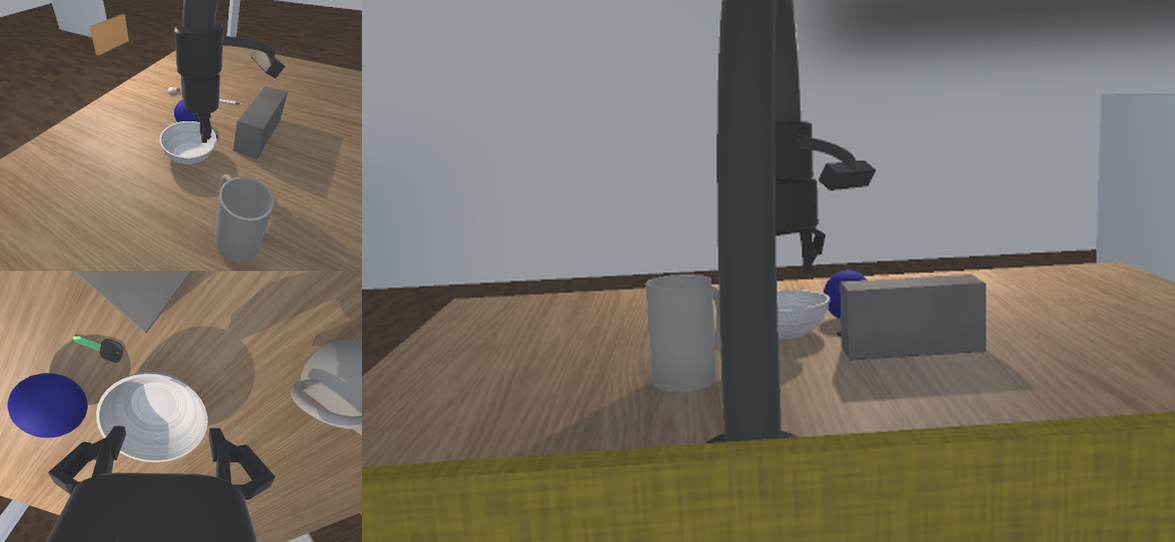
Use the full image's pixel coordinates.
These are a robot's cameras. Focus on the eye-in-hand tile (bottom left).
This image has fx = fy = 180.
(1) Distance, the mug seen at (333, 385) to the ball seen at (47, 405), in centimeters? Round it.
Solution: 26 cm
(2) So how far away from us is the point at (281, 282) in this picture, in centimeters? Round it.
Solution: 17 cm
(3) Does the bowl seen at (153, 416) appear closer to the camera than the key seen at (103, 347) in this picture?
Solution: No
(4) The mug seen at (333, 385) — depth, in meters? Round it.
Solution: 0.17 m
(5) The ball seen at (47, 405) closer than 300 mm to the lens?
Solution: Yes
